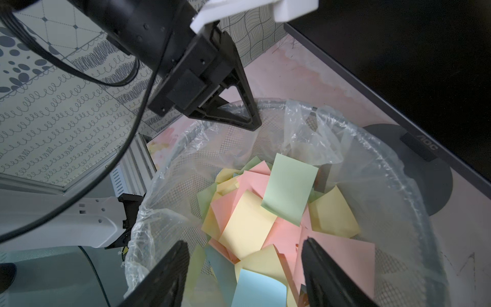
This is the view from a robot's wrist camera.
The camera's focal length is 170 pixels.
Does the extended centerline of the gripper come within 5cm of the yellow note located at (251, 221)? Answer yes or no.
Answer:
no
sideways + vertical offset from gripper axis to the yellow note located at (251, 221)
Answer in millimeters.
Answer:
You'd move 10mm to the right and 101mm down.
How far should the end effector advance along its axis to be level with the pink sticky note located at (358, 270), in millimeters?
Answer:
Close to 41mm.
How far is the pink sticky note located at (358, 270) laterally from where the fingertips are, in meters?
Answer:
Close to 0.11m to the right.
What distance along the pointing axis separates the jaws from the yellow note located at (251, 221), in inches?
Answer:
4in in the pointing direction.
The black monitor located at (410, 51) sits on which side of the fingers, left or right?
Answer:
Should be right.
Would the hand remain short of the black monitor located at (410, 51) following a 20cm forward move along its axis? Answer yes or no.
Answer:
no
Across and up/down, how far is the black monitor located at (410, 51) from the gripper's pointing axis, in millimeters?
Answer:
Shift 189mm to the right and 94mm up.
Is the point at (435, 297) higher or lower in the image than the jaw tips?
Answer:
The point at (435, 297) is lower in the image.
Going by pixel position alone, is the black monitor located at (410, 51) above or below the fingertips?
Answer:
In the picture, the black monitor located at (410, 51) is above the fingertips.
